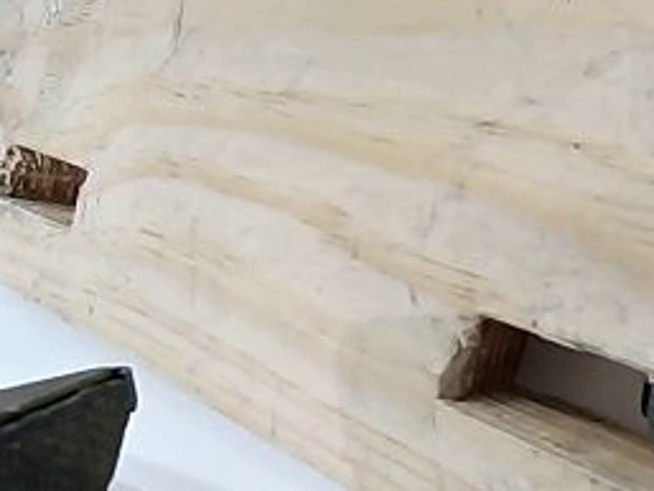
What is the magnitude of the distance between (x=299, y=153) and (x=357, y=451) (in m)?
0.052

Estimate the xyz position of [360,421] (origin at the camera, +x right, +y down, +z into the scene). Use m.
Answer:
(0.005, 0.026, 0.114)

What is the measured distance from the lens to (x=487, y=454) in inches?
3.93

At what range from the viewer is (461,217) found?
0.113 metres

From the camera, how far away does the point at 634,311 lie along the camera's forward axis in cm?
9.4

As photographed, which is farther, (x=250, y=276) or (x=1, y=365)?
(x=1, y=365)

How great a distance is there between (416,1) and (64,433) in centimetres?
8.5

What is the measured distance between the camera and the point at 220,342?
13.4 centimetres

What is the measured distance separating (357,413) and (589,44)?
6.2cm

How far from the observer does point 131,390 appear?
0.323 feet

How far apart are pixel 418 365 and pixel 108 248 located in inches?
3.11

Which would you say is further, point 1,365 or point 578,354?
point 1,365

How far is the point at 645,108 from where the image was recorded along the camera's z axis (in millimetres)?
101

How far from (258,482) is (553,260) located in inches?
3.22

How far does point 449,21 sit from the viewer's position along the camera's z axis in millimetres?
123

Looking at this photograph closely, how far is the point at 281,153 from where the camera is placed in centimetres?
13.8

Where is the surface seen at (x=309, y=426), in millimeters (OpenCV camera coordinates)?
(-3, 28, 118)

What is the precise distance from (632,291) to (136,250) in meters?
0.097

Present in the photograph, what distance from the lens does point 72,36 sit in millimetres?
195

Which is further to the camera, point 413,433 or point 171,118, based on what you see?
point 171,118

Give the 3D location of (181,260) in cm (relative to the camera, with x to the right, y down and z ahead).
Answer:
(-2.6, 0.3, 14.5)
